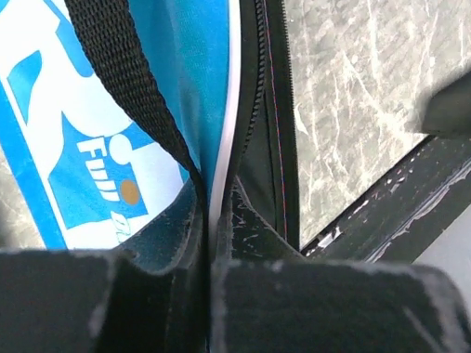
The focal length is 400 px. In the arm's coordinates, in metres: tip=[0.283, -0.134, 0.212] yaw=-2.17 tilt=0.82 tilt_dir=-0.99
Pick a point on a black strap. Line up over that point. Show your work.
Black strap: at (94, 10)
Where the gripper would land: (137, 119)
Gap right in the picture: about -0.043 m
Gap up in the picture: about 0.057 m
Picture right, in the arm's axes = (cos(yaw), sin(yaw)) = (cos(-2.17), sin(-2.17)) = (-0.564, -0.826)
Picture up, in the arm's axes = (-sin(yaw), cos(yaw)) = (0.826, -0.564)
Move = gap right * picture right + gap up * picture up = -0.043 * (-0.564, -0.826) + 0.057 * (0.826, -0.564) = (0.071, 0.003) m
Goal = tip + move = (0.283, -0.134) + (0.071, 0.003) = (0.354, -0.131) m
Distance to move = sqrt(0.071^2 + 0.003^2) = 0.071 m
Already lined up (within 0.02 m)? 0.071 >= 0.02, so no
